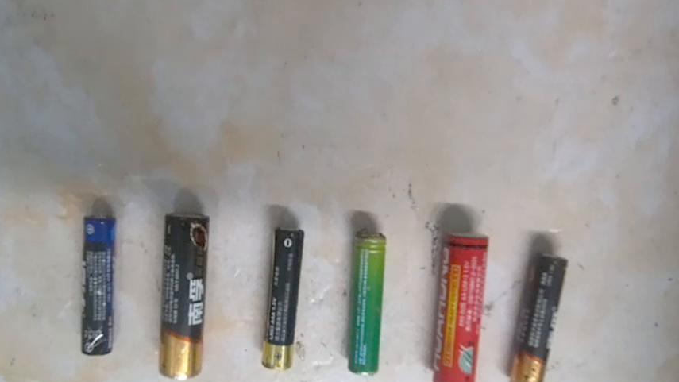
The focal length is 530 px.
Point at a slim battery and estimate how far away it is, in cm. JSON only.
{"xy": [288, 237], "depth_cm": 16.6}
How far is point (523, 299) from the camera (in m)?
0.180
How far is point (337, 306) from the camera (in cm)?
17.9
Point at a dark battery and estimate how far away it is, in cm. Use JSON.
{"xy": [183, 310], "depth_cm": 16.5}
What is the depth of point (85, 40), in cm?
16.7
